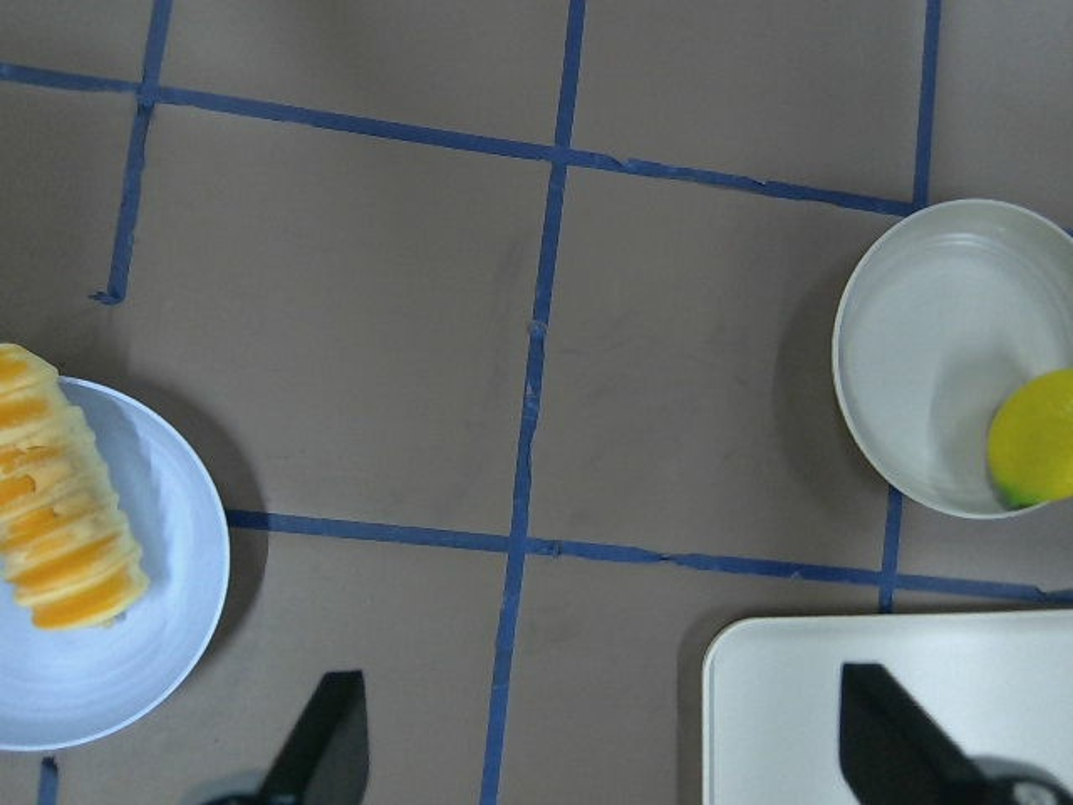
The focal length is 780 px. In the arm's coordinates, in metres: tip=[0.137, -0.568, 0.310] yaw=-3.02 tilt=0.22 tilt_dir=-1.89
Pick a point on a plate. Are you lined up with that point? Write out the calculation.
Plate: pixel (956, 311)
Going straight down, the gripper lands at: (515, 543)
Error right in the image ≈ 0.284 m
Error up in the image ≈ 0.140 m
Image right, in the arm's axes = (cos(yaw), sin(yaw)) = (cos(-3.02), sin(-3.02)) = (-0.993, -0.121)
Image up, in the arm's axes = (-sin(yaw), cos(yaw)) = (0.121, -0.993)
Move = error right × image right + error up × image up = 0.284 × (-0.993, -0.121) + 0.140 × (0.121, -0.993) = (-0.265, -0.173) m
Goal = tip + move = (0.137, -0.568) + (-0.265, -0.173) = (-0.128, -0.741) m
Length of the move = √((-0.265)² + (-0.173)²) = 0.316 m
Lined up (within 0.02 m)? 0.316 ≥ 0.02, so no
